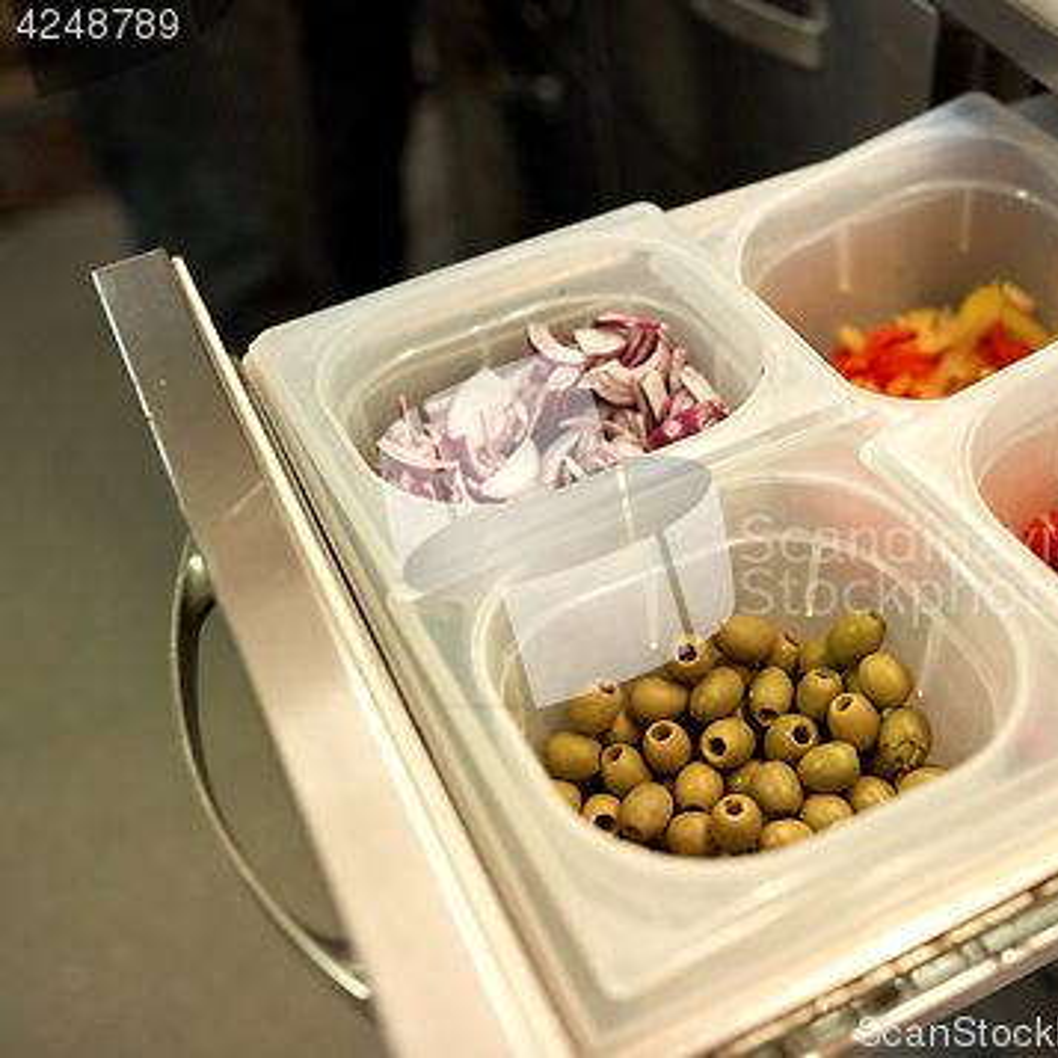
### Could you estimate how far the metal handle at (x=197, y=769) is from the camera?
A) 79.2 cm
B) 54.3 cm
B

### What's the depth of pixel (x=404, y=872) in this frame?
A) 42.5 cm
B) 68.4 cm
A

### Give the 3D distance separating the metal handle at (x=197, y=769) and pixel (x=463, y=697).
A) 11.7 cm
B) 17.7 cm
A

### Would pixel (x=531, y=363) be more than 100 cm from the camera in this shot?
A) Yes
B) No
B

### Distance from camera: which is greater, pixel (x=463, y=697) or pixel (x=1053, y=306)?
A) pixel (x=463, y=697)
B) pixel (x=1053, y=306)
B

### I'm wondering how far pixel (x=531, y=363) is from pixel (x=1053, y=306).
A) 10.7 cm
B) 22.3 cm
B

